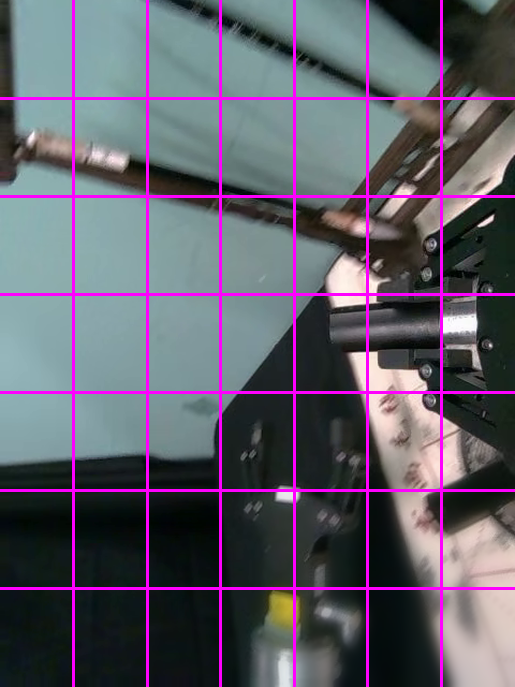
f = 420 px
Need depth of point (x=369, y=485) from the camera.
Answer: The camera is 42.8 cm from point (x=369, y=485).
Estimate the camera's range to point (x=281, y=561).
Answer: Somewhere near 30.5 cm.
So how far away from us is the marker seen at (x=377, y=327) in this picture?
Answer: 16.1 cm.
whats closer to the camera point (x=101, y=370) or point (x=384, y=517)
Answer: Point (x=384, y=517), it seems.
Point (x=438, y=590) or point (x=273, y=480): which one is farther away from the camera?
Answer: Point (x=273, y=480) is farther.
